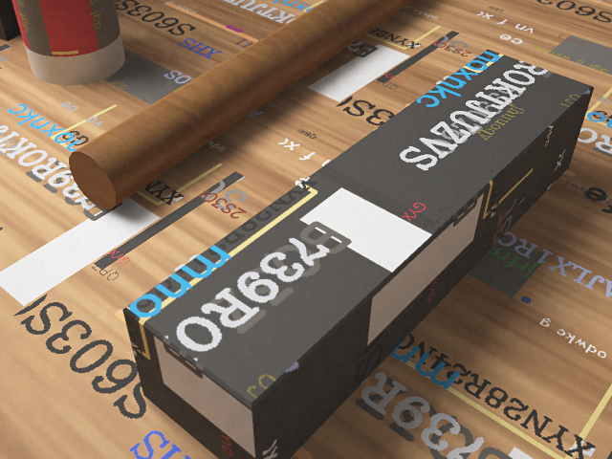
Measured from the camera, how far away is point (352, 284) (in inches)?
7.30

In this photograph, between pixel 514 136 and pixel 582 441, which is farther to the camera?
pixel 514 136

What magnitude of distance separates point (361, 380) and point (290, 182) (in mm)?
100

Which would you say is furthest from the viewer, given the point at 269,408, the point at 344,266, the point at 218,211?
the point at 218,211

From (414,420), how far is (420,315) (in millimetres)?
36

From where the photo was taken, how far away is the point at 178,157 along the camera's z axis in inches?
10.86

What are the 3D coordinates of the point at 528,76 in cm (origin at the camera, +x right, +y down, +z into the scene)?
(8.5, -5.8, 26.8)

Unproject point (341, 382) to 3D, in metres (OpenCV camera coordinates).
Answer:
(0.010, 0.042, 0.195)

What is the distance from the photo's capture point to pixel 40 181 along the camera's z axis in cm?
28.0

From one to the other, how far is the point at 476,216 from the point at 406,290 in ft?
0.126

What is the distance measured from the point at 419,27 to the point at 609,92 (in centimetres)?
10.6

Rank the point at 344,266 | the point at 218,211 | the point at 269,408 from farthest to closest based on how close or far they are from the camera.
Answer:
the point at 218,211
the point at 344,266
the point at 269,408

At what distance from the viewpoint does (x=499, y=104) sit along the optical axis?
0.828 ft

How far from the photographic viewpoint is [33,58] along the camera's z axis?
1.089 feet

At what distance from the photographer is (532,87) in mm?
262

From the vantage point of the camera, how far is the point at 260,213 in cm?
20.6

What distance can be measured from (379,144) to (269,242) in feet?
0.194

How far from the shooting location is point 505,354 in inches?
8.56

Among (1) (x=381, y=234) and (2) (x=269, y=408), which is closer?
(2) (x=269, y=408)

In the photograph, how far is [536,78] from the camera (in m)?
0.266

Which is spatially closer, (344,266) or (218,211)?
(344,266)

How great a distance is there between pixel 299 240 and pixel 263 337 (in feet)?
0.118

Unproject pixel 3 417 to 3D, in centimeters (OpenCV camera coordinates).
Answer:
(-8.6, 5.3, 19.9)
